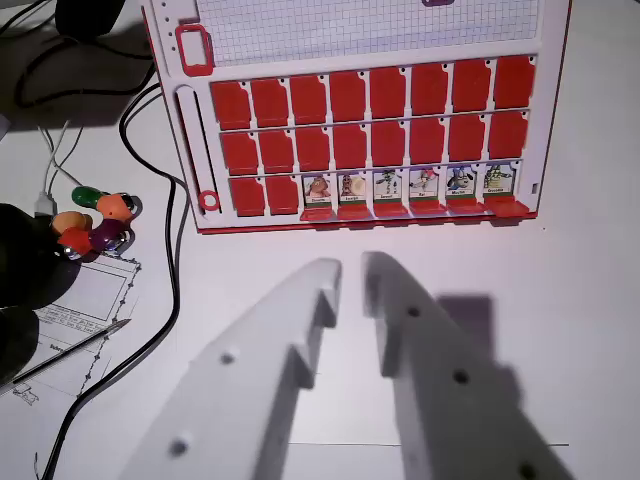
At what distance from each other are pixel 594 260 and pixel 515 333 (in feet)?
0.320

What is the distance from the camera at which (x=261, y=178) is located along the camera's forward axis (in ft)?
1.005

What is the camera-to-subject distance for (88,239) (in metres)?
0.325

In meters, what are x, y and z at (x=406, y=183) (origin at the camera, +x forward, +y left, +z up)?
(0.305, -0.075, 0.039)

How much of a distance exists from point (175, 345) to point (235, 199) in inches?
5.41

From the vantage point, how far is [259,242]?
330mm

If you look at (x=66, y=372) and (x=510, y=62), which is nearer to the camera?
(x=510, y=62)

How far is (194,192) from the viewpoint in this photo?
314mm

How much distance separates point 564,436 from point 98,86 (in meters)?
0.579

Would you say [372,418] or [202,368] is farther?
[372,418]

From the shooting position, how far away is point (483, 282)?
29.8cm

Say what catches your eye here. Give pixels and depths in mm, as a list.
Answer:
- pale desk [591,300]: 285 mm
- thin pen [70,350]: 306 mm
- red-and-white game board [375,120]: 282 mm

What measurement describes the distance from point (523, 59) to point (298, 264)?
24.2cm

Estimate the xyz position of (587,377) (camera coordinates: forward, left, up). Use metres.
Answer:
(0.264, -0.204, -0.115)

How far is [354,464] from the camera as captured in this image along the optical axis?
256mm

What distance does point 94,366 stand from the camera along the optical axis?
0.301 metres

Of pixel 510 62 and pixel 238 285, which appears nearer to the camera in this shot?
pixel 510 62

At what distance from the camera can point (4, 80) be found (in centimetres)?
44.4
